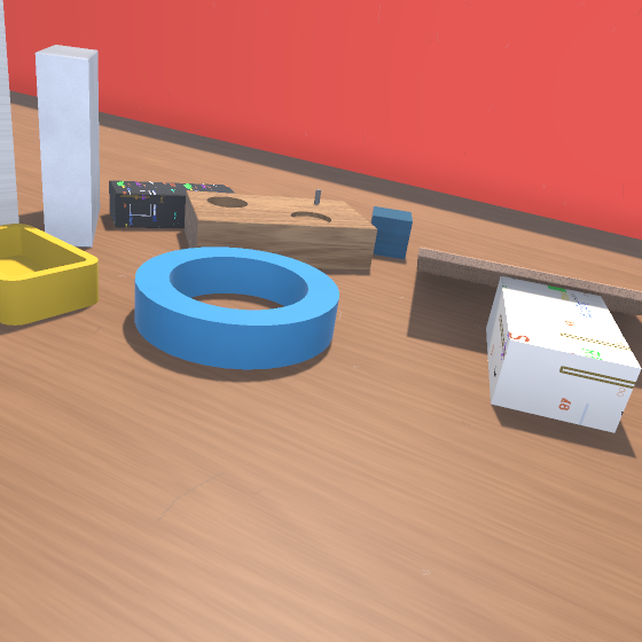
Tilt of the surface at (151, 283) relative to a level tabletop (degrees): 0
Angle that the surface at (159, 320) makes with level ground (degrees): 90
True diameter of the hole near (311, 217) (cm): 3.0
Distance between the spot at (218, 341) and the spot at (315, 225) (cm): 16.4
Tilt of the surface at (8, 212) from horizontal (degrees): 90
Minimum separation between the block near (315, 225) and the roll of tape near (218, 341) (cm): 2.9
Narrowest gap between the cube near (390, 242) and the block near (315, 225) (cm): 1.1
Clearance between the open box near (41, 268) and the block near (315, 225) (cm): 8.2
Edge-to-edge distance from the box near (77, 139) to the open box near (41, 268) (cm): 3.1
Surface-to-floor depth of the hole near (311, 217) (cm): 0.3
